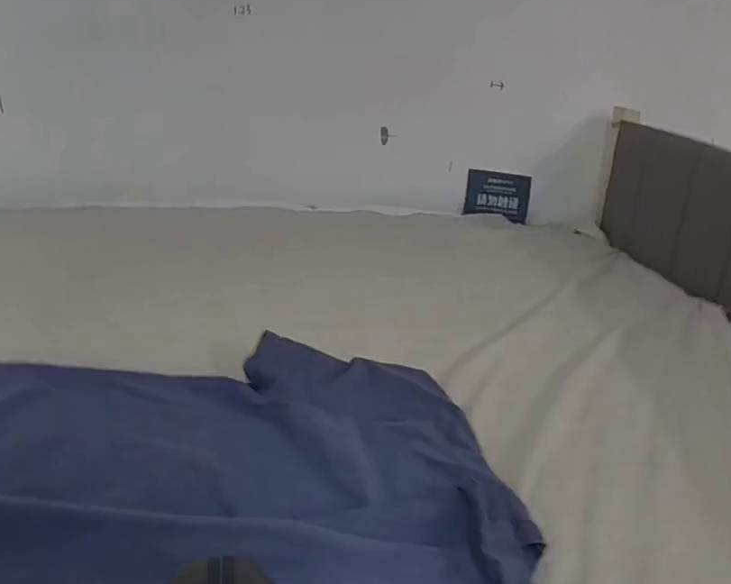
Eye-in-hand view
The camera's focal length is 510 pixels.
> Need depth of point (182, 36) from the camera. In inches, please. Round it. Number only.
41
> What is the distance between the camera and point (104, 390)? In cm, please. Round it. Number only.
43
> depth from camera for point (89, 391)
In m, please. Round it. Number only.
0.43
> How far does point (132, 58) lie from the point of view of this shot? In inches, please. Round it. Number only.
41
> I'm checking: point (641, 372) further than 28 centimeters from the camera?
Yes.
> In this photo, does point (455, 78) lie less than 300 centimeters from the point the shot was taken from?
Yes.
